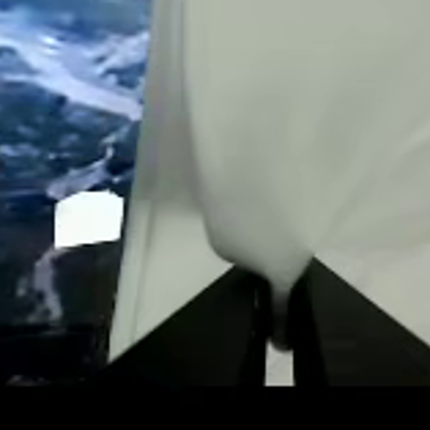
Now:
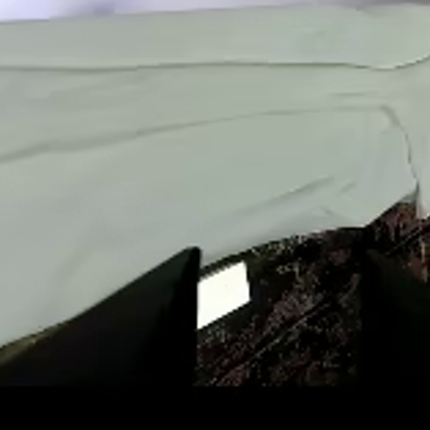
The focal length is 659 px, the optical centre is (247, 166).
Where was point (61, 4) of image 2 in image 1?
out of view
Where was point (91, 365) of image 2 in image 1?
on the gripper
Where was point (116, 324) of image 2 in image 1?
on the gripper
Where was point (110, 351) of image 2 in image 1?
on the gripper
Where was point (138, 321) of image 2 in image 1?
on the gripper
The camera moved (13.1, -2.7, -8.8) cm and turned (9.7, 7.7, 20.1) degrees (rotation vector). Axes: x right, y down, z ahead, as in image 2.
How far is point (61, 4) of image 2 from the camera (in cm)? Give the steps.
In image 1: out of view, so can't triangulate
Estimated depth ≈ 37.6 cm
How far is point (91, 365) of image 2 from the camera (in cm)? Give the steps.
In image 1: it moves with the camera, so can't triangulate
Estimated depth ≈ 10.4 cm
